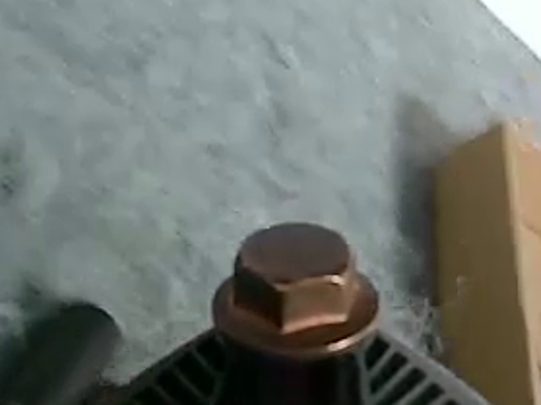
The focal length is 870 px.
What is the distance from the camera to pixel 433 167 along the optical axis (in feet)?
1.294

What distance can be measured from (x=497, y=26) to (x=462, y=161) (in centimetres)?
17.2

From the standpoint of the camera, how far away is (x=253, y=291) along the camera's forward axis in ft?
0.361

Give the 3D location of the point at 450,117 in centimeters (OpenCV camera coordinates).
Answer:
(9.0, -4.2, 43.0)

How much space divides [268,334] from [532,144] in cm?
29.6

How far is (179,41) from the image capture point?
0.306 metres

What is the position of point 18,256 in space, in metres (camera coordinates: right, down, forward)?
(-0.064, 0.014, 0.223)

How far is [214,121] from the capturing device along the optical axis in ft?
0.984

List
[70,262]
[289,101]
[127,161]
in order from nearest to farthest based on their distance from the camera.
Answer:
1. [70,262]
2. [127,161]
3. [289,101]

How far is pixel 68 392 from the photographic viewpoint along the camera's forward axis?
0.204 meters

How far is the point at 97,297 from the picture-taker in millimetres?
234

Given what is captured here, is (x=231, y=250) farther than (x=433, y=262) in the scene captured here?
No

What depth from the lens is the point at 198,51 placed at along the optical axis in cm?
31.1

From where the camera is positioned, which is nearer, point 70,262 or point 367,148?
point 70,262

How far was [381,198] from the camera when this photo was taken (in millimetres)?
353

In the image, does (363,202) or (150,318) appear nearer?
(150,318)

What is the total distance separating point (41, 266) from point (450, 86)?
0.910 ft

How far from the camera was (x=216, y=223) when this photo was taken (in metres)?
0.278

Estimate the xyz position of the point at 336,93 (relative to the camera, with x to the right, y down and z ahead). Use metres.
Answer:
(0.028, -0.045, 0.364)

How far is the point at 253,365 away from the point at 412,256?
0.243 meters

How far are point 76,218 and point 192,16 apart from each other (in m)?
0.108

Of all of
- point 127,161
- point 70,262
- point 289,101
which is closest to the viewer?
point 70,262

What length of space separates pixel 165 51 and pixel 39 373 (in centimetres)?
13.3
